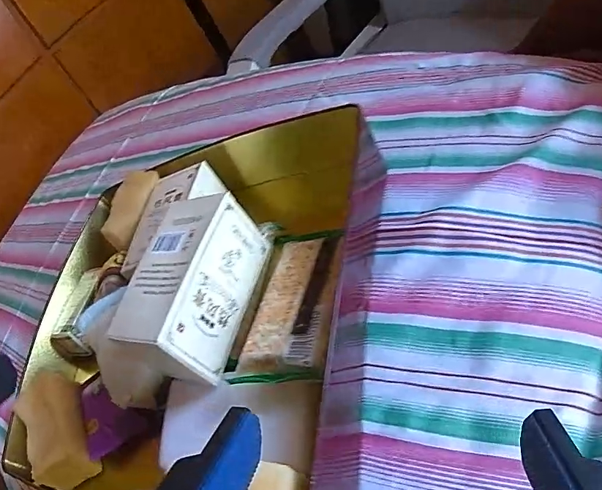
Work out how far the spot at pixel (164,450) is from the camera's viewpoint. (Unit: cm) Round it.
24

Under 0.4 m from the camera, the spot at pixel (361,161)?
yep

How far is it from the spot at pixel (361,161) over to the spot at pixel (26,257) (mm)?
544

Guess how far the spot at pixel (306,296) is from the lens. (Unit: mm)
238

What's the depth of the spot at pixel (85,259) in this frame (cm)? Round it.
39

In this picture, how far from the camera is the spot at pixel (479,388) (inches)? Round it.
8

